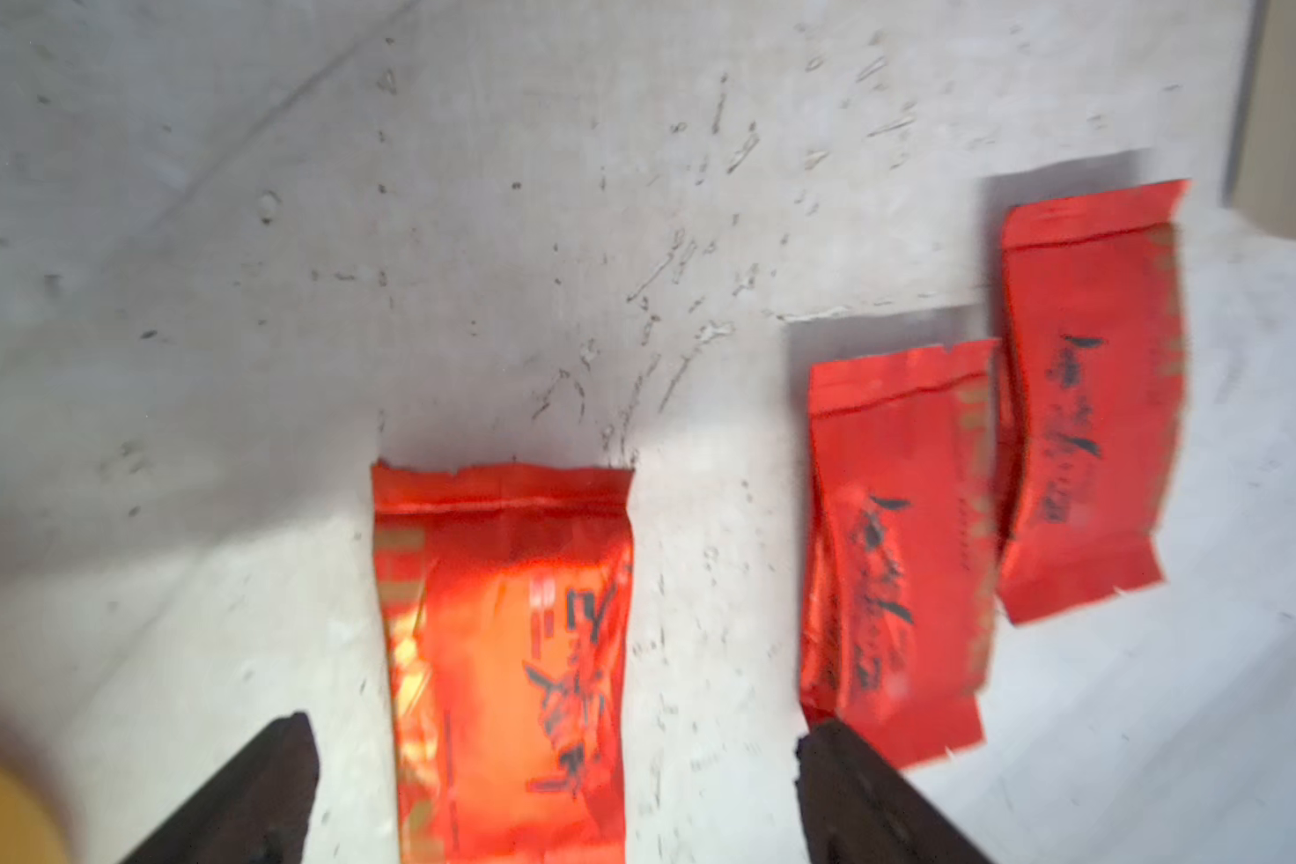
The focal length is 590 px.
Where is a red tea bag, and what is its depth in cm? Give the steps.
Location: (1086, 251)
Opposite edges: (1090, 602), (1094, 194)
Apparent span = sqrt((1094 - 1090)**2 + (602 - 194)**2) = 408 px
Real span ~ 10.6 cm
Distance from the camera = focal length * real span / apparent span = 590 * 10.6 / 408 = 15.3 cm
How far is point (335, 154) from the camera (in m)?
0.119
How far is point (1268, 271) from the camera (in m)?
0.181
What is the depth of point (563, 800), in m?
0.138
